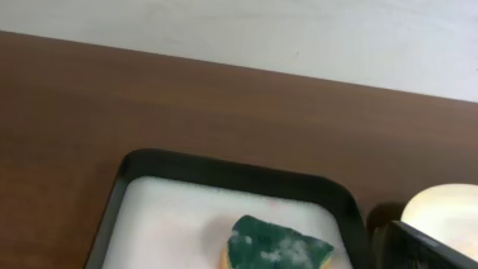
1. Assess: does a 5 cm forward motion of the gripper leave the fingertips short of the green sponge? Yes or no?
Yes.
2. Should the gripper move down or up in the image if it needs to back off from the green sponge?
Up.
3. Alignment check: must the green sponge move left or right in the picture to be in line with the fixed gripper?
Left.
